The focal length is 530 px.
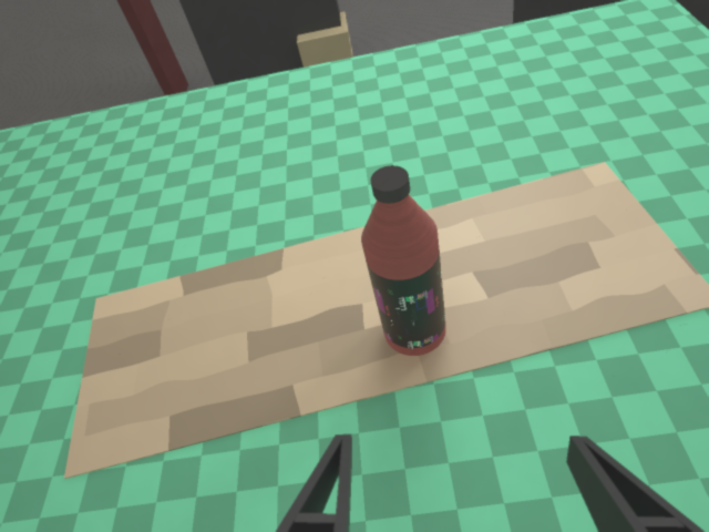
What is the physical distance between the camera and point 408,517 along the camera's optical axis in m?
0.45

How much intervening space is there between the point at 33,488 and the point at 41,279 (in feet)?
1.00

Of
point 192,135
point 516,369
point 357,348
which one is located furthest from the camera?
point 192,135

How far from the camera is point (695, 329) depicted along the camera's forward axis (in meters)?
0.51

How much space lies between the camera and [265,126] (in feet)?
2.88

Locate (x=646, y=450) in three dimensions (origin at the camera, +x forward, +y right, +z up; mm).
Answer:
(451, 248, -157)

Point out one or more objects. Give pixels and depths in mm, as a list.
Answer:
- bottle (404, 265): 438 mm

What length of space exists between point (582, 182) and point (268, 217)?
1.345ft

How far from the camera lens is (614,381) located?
1.621 feet

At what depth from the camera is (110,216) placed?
0.80 m

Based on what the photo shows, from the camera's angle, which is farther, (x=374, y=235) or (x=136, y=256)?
(x=136, y=256)

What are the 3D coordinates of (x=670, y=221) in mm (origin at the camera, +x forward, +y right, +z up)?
(603, 359, 51)

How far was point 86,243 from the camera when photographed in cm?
76.4

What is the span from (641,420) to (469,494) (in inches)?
6.57

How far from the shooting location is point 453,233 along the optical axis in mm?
646

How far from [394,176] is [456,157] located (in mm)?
358

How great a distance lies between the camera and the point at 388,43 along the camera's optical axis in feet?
8.68

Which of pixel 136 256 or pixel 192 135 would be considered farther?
pixel 192 135
